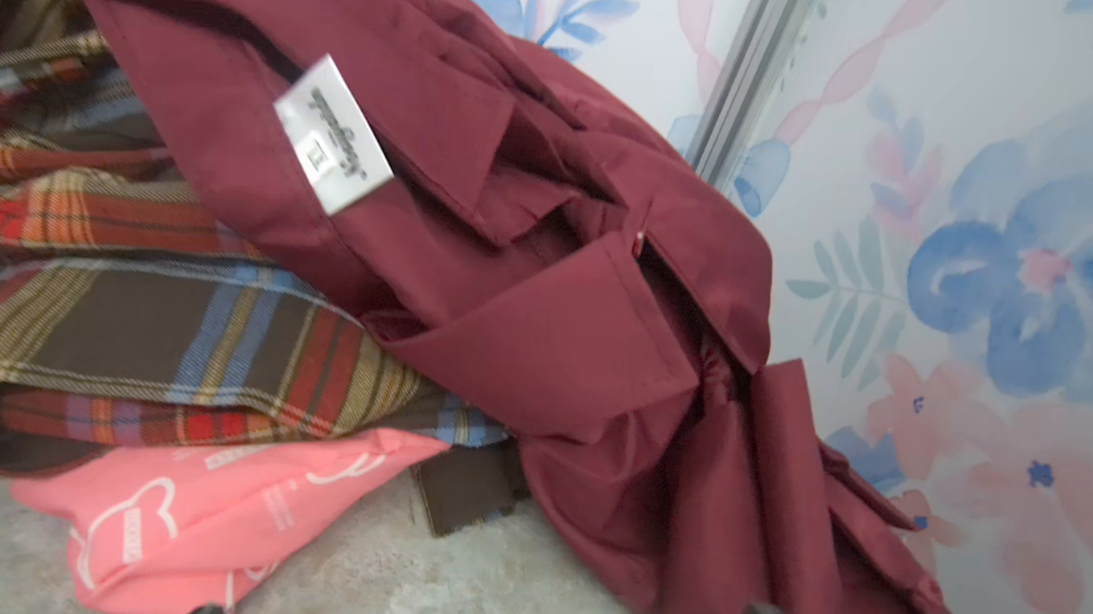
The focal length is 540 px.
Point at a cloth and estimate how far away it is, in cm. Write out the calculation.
Location: (184, 521)
Edge pixels: (228, 448), (240, 599)
Size in the image = sqrt((240 - 228)^2 + (599 - 448)^2) = 151 px
Physical size: about 4.7 cm
Depth = focal length * physical size / size in the image = 540 * 4.7 / 151 = 16.8 cm
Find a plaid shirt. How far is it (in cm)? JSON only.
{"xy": [18, 310], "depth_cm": 17.1}
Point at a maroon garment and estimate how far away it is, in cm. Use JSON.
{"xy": [640, 403], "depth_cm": 16.3}
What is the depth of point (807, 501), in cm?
20.7
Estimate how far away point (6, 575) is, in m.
0.18
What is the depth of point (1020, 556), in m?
0.28
